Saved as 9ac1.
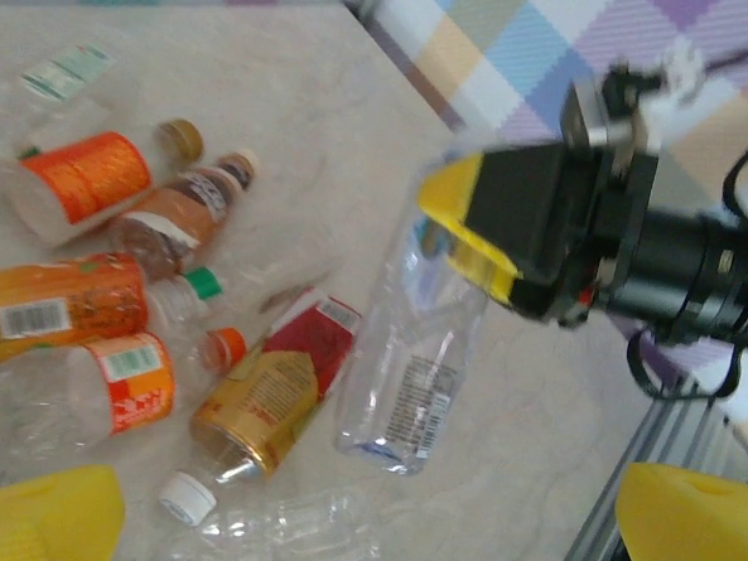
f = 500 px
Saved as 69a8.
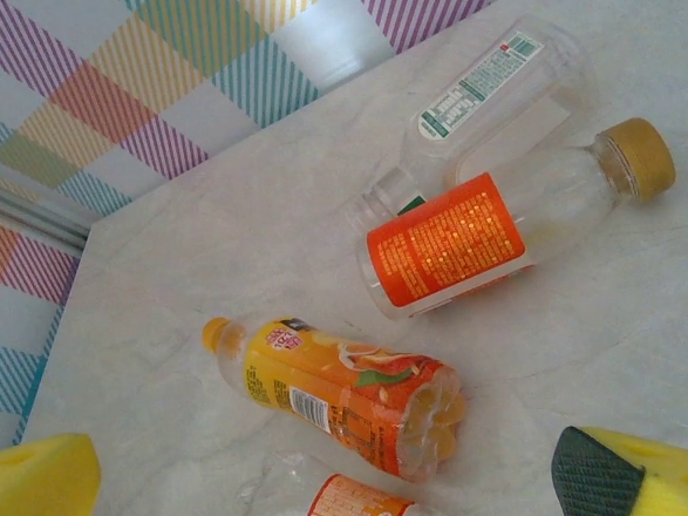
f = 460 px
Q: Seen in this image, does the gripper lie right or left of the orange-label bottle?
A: Left
